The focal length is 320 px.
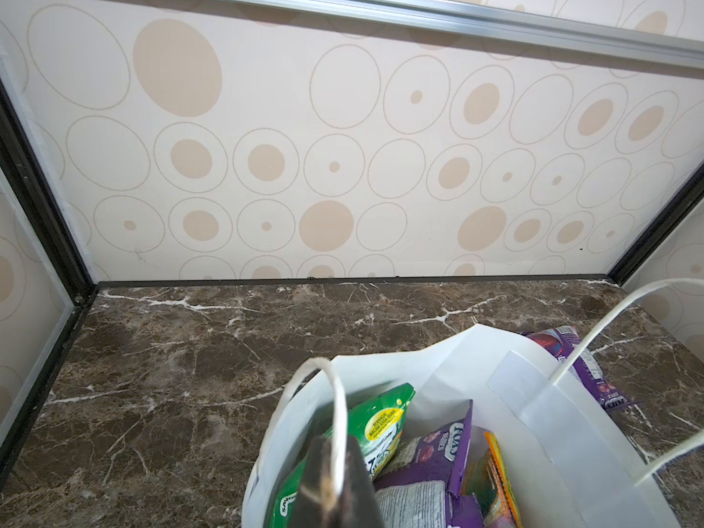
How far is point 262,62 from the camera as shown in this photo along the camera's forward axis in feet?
1.402

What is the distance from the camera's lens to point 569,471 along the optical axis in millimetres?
219

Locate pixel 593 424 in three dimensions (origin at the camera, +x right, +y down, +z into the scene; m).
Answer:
(0.151, 0.095, 0.211)

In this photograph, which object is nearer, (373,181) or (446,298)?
(373,181)

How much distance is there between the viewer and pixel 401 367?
23.5cm

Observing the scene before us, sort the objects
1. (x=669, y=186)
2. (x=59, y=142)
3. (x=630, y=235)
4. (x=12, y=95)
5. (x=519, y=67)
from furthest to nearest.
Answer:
(x=630, y=235), (x=669, y=186), (x=519, y=67), (x=59, y=142), (x=12, y=95)

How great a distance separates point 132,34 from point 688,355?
1052 mm

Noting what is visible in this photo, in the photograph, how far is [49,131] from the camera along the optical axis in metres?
0.413

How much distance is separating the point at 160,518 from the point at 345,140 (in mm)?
517

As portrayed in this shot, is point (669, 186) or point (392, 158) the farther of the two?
point (669, 186)

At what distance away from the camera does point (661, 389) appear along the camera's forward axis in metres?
0.589

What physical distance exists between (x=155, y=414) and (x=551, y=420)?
43.8cm

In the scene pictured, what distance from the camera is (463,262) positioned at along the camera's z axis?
2.455 ft

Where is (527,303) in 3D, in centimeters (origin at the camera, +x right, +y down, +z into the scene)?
(36.6, 7.9, 69.9)

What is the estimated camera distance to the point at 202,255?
58.4 centimetres

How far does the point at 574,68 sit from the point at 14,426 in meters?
0.938

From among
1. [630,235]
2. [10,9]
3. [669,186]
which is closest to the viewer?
[10,9]

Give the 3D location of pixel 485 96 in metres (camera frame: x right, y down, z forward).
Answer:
(0.208, -0.246, 0.525)

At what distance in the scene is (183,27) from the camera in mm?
384

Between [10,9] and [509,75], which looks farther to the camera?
[509,75]

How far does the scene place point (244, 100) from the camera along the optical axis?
450 millimetres

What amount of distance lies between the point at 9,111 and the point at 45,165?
0.077 metres

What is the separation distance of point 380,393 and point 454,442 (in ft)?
0.243
